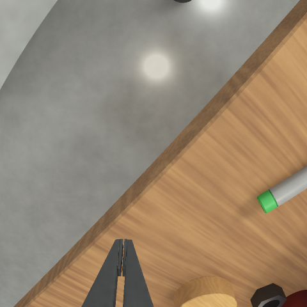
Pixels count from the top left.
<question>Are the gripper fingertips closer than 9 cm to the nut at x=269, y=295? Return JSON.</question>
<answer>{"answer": false}</answer>
